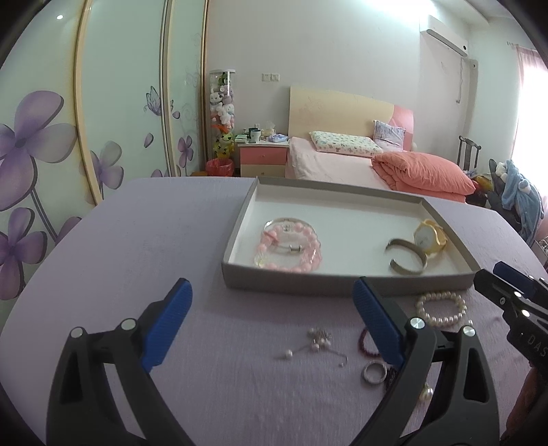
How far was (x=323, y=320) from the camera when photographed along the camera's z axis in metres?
0.174

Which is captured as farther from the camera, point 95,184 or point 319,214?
point 95,184

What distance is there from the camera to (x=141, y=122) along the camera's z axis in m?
0.926

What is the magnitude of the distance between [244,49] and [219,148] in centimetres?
110.9

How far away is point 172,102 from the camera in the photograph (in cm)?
120.3

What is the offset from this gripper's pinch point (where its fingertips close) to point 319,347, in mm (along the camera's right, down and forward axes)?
(39, 68, 21)

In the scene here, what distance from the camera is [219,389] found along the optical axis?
0.117m

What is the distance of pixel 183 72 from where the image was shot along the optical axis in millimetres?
1253

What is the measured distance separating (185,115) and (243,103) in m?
0.677

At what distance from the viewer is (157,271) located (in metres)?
0.210

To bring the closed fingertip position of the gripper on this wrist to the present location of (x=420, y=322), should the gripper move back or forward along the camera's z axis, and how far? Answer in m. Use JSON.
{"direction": "back", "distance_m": 0.067}

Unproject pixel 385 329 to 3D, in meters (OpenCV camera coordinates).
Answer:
(0.047, 0.044, 0.071)

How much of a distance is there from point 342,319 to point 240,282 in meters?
0.102

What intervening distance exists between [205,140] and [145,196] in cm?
193.5

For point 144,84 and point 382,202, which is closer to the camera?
point 382,202

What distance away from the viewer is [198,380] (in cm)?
12.1

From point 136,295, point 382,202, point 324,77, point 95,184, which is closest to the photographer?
point 136,295

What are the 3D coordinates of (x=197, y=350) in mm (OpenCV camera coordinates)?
(-62, 104, 143)

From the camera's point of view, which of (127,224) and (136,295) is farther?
(127,224)

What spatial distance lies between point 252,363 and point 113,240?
0.852 ft

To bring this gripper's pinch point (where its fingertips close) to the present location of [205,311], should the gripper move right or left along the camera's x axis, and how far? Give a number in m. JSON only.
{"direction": "left", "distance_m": 0.062}

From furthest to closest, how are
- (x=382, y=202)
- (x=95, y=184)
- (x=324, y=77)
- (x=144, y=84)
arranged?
(x=324, y=77) > (x=144, y=84) > (x=95, y=184) > (x=382, y=202)

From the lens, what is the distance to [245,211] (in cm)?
27.4

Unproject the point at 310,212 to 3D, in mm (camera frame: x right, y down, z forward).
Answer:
(59, -19, 326)

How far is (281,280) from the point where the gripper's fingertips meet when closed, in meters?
0.056

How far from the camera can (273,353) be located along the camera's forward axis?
0.148m

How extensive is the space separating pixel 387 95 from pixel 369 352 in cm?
255.6
